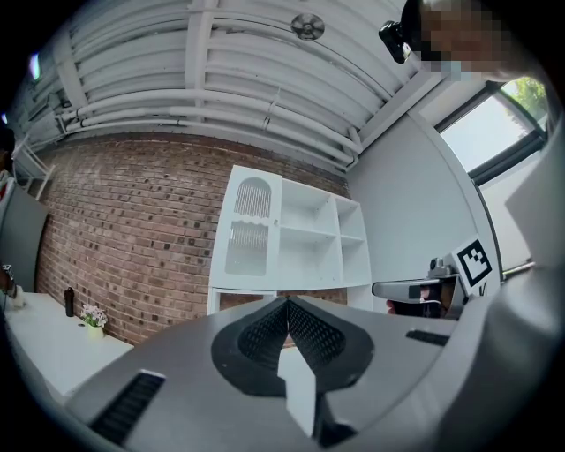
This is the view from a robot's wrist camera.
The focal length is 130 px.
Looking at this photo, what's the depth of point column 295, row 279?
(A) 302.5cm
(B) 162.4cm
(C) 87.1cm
C
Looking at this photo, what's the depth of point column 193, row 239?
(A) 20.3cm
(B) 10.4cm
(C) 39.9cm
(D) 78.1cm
D
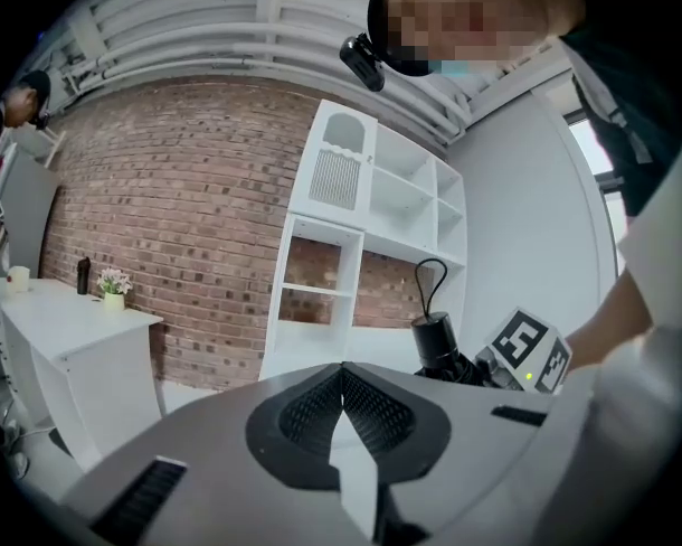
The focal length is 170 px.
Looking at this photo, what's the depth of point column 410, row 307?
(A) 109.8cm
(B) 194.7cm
A
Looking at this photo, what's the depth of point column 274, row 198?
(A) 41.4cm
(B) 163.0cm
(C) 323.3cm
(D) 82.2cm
D
